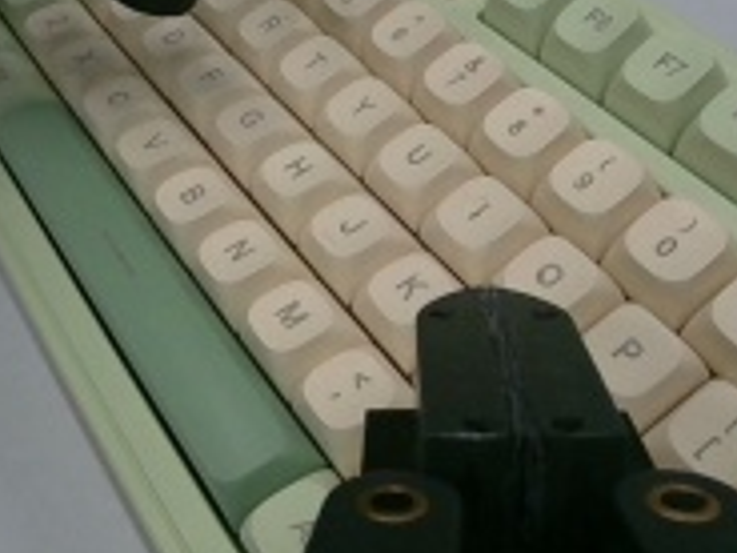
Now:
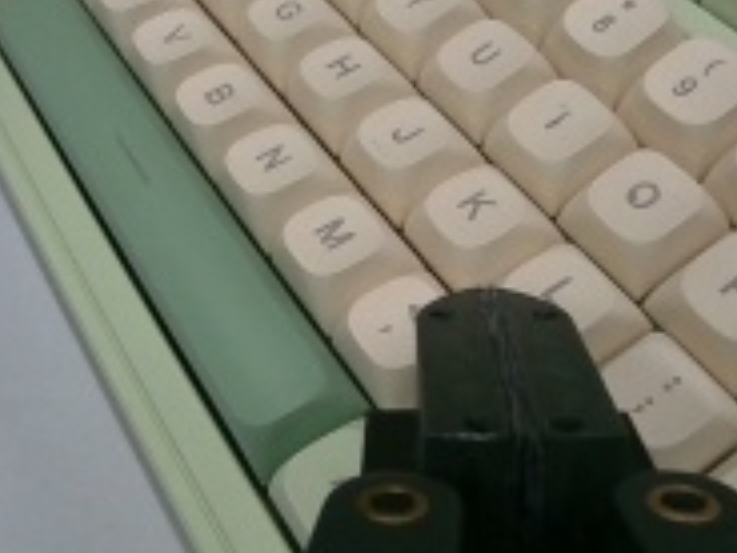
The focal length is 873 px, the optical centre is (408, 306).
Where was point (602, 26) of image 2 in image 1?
[516, 129]
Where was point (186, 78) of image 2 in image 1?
[164, 180]
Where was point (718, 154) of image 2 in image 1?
[612, 238]
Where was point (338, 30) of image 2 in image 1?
[295, 135]
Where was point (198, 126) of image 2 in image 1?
[174, 222]
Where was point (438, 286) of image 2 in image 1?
[380, 356]
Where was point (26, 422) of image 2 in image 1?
[28, 485]
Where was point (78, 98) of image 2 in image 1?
[70, 199]
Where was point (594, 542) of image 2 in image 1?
on the gripper
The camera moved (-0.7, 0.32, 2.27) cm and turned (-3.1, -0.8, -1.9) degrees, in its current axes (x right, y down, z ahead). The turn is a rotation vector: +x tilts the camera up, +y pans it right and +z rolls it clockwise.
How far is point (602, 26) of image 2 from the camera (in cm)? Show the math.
In image 1: (516, 129)
Lens distortion: small
With the camera's turn undone = (516, 129) rotated by (3.1, 0.8, 1.9) degrees = (537, 83)
Shift in x = 537 - 602 = -65 px
Pixels from centre = 537 - 408 = 129 px
Depth = (focal length · move right - pixels from centre · move ahead) / shift = (873 · (-0.7) - 129 · 2.27) / (-65) = (-611.1 - 292.83) / (-65) = -903.93 / (-65) = 13.9 cm
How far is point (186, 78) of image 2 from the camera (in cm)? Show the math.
In image 1: (164, 180)
Lens distortion: small
With the camera's turn undone = (164, 180) rotated by (3.1, 0.8, 1.9) degrees = (180, 124)
Shift in y = 124 - 78 = 46 px
Pixels from centre = 124 - 306 = -182 px
Depth = (focal length · move down - pixels from centre · move ahead) / shift = (873 · 0.32 - (-182) · 2.27) / 46 = (279.36 - (-413.14)) / 46 = 692.5 / 46 = 15.1 cm
